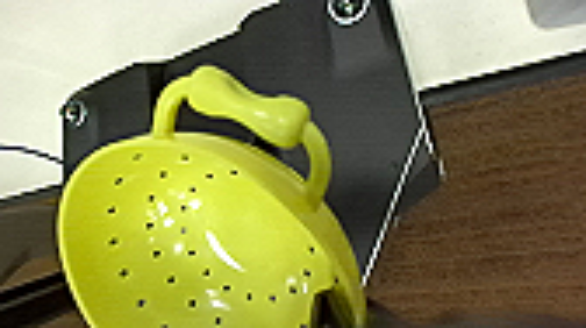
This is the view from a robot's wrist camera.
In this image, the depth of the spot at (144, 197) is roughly 6 inches.
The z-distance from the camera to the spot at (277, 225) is 6 inches.
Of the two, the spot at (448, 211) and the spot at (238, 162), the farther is the spot at (448, 211).
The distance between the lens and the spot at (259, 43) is 19 inches.
